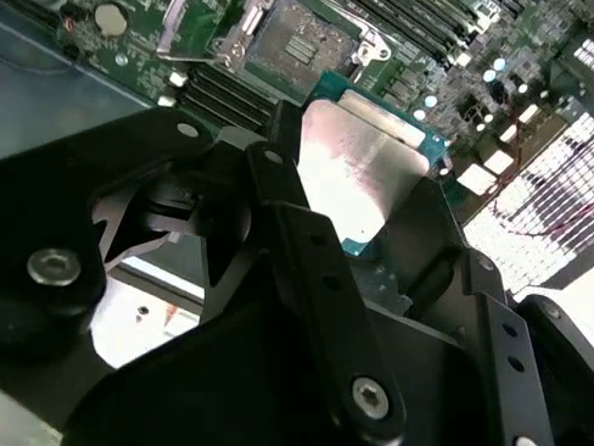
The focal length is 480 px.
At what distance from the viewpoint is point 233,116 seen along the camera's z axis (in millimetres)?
346

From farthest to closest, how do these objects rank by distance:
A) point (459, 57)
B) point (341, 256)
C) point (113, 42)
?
1. point (113, 42)
2. point (459, 57)
3. point (341, 256)

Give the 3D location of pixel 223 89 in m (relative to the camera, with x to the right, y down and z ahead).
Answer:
(-0.051, -0.093, 0.334)

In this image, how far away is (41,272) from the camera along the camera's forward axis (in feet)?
0.22

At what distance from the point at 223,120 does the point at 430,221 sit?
239 mm

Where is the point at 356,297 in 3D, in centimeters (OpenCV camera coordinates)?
(1.0, 1.2, 8.1)

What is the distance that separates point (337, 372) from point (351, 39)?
0.28 meters

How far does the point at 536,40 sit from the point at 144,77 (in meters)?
0.27

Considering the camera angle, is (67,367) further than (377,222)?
No

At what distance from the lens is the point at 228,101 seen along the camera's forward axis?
338mm

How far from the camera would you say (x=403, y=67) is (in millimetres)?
314

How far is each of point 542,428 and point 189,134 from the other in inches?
3.47

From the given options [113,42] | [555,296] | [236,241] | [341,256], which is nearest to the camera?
[341,256]

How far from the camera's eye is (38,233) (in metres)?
0.07

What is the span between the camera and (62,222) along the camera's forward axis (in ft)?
0.25

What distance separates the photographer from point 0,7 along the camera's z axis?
32.2 cm

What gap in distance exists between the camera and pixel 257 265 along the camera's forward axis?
0.09m

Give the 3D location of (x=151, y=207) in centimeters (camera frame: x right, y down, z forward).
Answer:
(-3.1, -0.3, 10.5)

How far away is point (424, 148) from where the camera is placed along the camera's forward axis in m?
0.15

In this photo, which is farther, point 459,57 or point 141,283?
point 459,57

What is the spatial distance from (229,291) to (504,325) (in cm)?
5.5

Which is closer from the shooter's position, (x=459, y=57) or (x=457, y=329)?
(x=457, y=329)

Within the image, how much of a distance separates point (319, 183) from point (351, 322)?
0.08 metres
